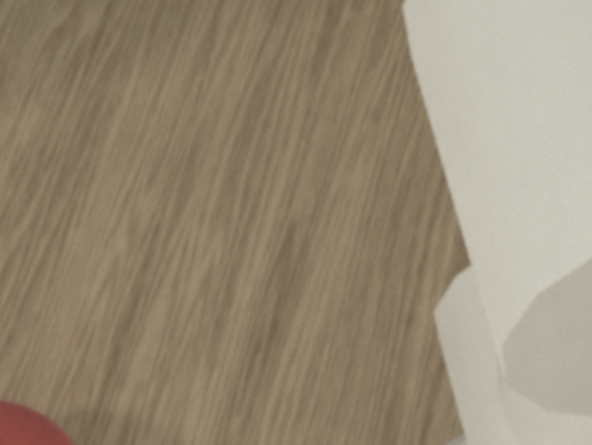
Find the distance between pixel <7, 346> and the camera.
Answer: Around 71 cm.
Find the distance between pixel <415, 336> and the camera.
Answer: Around 73 cm.
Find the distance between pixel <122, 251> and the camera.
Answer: Around 74 cm.
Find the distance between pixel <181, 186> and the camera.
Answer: Around 76 cm.
